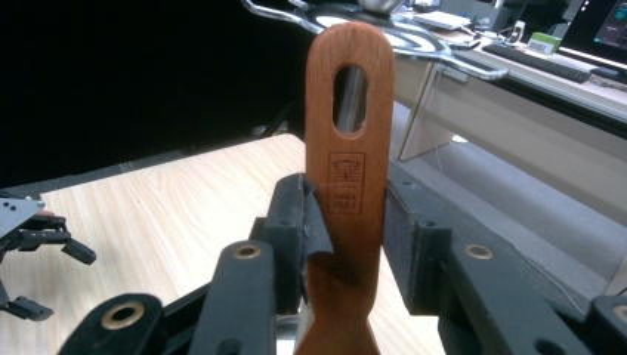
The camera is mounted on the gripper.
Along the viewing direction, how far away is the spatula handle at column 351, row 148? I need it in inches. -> I'd estimate 3.6 inches.
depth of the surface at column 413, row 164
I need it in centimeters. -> The surface at column 413, row 164 sits about 227.6 centimeters away.
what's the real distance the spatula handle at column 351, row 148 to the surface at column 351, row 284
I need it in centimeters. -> I'd say 4.1 centimeters.
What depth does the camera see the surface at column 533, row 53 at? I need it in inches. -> Somewhere near 70.2 inches.
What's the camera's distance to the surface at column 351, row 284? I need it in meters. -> About 0.098 meters from the camera.
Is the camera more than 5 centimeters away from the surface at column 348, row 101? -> yep
